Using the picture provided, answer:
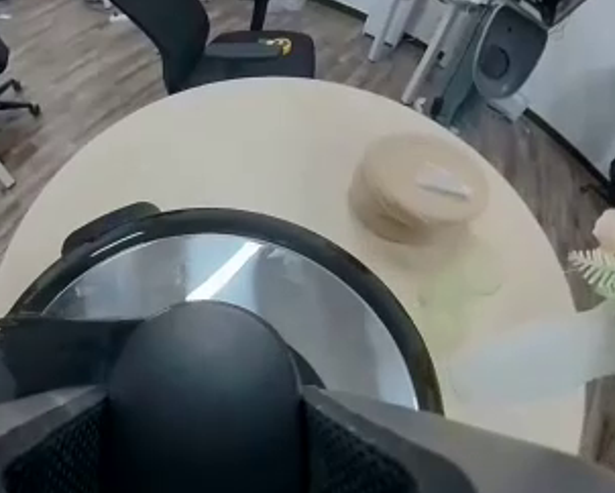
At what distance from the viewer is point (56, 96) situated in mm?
1313

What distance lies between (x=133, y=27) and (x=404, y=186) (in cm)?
255.2

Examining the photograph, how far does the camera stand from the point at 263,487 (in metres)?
0.083

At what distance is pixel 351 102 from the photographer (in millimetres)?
634

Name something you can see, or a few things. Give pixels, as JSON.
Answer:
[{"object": "lid", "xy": [355, 290]}]

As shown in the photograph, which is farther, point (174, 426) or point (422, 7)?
point (422, 7)

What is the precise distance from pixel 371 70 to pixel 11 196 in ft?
7.965

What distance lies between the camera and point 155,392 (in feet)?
0.271

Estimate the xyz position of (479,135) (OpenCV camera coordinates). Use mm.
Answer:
(1251, -756, 2117)

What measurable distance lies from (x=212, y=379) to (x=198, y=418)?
1.3 cm

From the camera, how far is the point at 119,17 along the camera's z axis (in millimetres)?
1821

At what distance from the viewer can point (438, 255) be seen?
19.73 inches

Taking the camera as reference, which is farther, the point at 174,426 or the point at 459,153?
the point at 459,153

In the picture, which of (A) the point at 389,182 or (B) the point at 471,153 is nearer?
(A) the point at 389,182

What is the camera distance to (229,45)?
0.823 meters

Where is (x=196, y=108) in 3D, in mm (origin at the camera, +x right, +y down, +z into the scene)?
(-196, -262, 517)

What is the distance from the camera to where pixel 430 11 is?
224.6 centimetres
